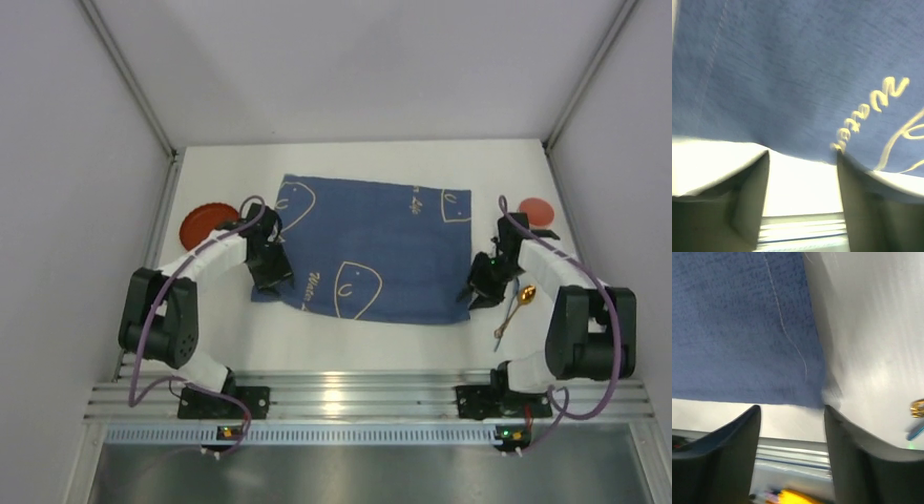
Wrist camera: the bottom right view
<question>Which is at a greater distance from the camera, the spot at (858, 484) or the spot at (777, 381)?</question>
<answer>spot at (777, 381)</answer>
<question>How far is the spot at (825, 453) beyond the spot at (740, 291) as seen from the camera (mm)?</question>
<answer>180</answer>
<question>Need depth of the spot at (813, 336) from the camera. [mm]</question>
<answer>140</answer>
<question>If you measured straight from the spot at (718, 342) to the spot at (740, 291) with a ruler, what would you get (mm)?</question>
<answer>61</answer>
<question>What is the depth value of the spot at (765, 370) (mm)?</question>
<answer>188</answer>
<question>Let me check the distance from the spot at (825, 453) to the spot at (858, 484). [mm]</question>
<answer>253</answer>
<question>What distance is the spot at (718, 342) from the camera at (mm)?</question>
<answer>174</answer>
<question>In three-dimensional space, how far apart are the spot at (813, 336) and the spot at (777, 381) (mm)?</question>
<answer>71</answer>
